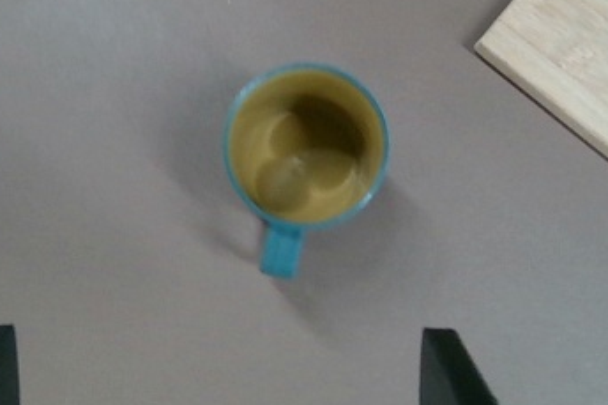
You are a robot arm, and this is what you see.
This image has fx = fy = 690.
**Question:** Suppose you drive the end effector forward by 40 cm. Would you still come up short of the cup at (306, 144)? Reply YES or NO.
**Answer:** NO

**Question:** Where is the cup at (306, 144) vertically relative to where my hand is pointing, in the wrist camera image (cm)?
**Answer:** Up 1.6 cm

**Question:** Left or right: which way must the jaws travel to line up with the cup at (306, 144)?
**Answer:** Right

